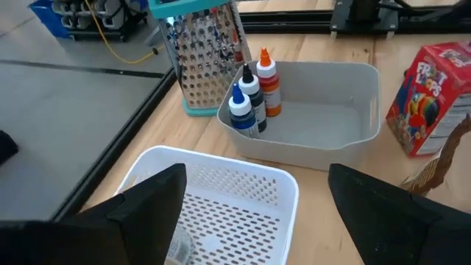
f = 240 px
- Is the target, the cereal box at pixel column 431, row 99, left or right of where the fingers are?
- right
- Is the target, the white basket at pixel column 220, row 213, left or right of where the fingers are?
- left
- Which vertical adjustment, up or down in the camera picture, aims the jaws straight at the white basket at pixel column 220, row 213?
- down
- How much farther forward along the gripper's pointing direction is the white basket at pixel column 220, row 213 than the fingertips? In millimeters, please.
- 163 mm
